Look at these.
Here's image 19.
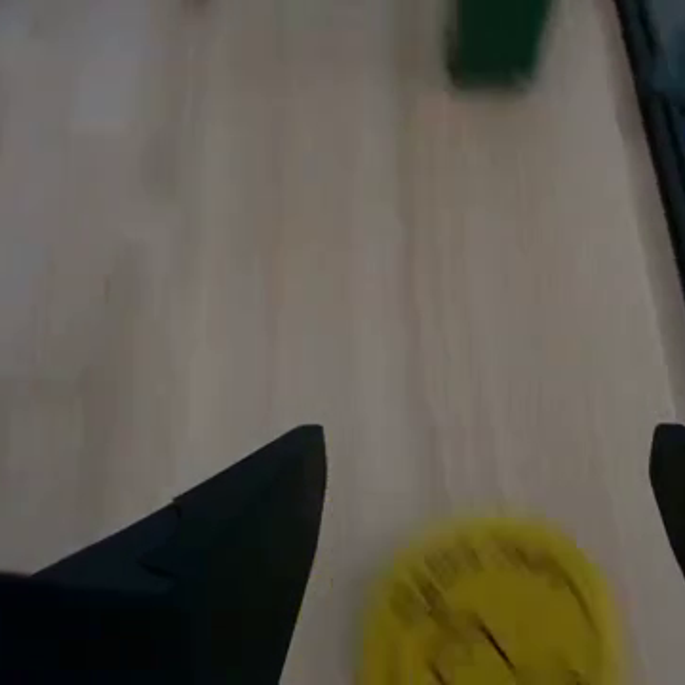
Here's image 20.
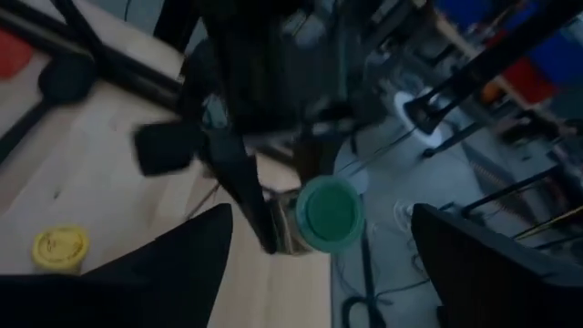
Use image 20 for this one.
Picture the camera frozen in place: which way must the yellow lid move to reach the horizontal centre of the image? right
